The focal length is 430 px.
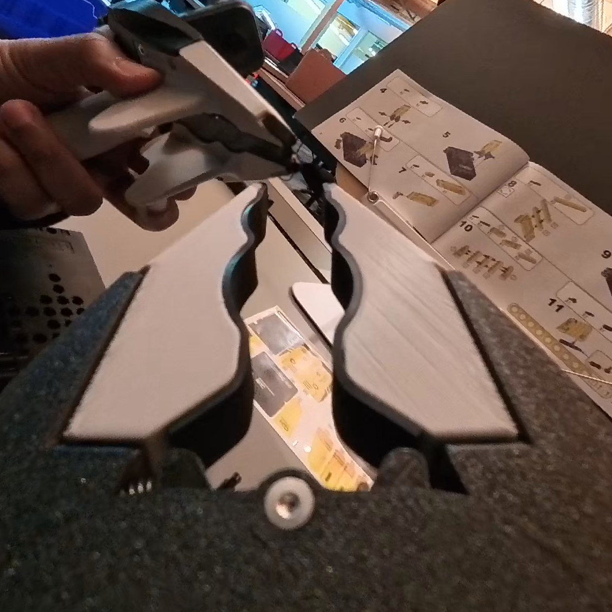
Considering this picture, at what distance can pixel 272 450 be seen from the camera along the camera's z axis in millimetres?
295

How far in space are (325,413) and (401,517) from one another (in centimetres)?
31.2

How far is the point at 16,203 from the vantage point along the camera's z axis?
19.3 centimetres

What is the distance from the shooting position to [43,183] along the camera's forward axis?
18.9 cm

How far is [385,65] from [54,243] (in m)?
0.400

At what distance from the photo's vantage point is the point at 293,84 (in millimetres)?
2296

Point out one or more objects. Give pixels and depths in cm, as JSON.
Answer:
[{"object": "black perforated box", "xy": [27, 301], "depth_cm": 21.0}, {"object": "open instruction booklet", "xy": [512, 245], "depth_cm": 37.3}]

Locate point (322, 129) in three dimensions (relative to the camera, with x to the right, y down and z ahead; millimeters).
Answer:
(18, -198, 450)

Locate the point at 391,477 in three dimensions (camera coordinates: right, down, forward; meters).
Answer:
(0.011, 0.022, 0.063)

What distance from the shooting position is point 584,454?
0.219ft

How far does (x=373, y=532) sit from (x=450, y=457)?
1.8cm

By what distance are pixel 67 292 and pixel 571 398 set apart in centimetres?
23.3

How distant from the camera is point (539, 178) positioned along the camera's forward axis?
38.1 centimetres

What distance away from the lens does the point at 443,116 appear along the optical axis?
1.380ft

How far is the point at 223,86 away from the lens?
5.91 inches
